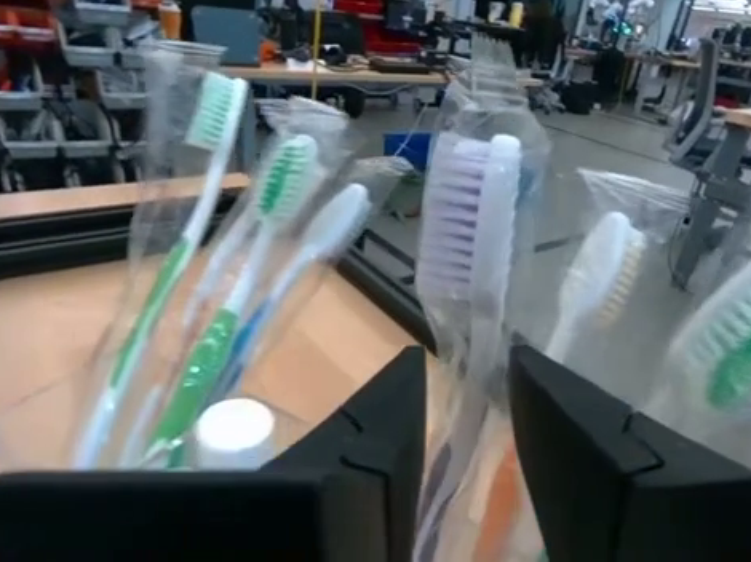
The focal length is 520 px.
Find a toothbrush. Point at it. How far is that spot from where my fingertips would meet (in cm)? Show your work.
Where the fingertips would meet: at (467, 365), depth: about 10.9 cm
Toothbrush: at (288, 186), depth: about 16.2 cm
Forward = object depth - fingertip depth = 16.2 - 10.9 = 5.3 cm
Right of the fingertips: about -5.1 cm
Down from the fingertips: about -4.7 cm
Straight-line distance = sqrt(forward^2 + right^2 + down^2) = sqrt(5.3^2 + (-5.1)^2 + (-4.7)^2) = 8.7 cm
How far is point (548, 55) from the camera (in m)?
5.425
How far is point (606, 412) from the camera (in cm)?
7.4
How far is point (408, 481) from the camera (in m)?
0.073
